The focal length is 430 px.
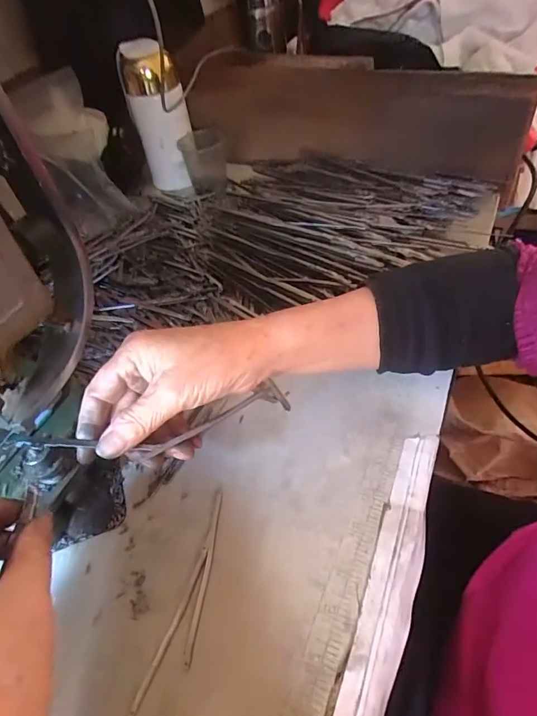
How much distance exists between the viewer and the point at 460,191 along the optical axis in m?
0.485

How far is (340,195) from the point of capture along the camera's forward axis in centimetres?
49.4

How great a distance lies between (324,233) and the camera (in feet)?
1.409

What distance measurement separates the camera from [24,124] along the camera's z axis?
46.2cm

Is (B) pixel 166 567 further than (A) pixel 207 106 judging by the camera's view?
No

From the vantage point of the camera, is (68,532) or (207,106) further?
(207,106)

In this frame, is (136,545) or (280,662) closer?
(280,662)

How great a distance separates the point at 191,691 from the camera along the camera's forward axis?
22.8 centimetres

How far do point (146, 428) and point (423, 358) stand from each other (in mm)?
200

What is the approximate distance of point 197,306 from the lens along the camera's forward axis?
41.9 centimetres

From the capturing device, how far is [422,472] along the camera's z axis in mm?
293

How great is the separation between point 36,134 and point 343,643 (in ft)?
1.794

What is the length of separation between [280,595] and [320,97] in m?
0.579

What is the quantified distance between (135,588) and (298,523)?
107 mm

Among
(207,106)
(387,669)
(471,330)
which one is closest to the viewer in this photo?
(387,669)

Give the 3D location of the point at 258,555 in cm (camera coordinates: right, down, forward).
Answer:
(-0.6, 12.2, 26.8)

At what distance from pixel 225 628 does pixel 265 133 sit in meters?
0.643

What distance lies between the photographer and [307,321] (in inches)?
11.05

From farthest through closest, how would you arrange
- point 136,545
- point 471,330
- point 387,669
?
point 471,330
point 136,545
point 387,669

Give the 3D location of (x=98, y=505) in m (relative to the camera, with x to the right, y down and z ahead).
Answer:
(-0.117, 0.102, 0.300)

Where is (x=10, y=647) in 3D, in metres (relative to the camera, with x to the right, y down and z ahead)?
(-0.100, 0.112, 0.168)

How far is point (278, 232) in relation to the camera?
1.451 ft

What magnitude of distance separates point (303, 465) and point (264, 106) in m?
0.520
